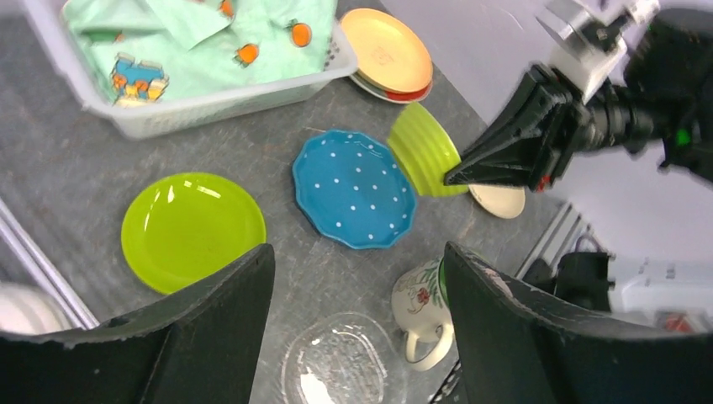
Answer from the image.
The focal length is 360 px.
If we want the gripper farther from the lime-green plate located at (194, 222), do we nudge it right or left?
right

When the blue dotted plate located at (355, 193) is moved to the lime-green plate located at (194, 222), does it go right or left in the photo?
left

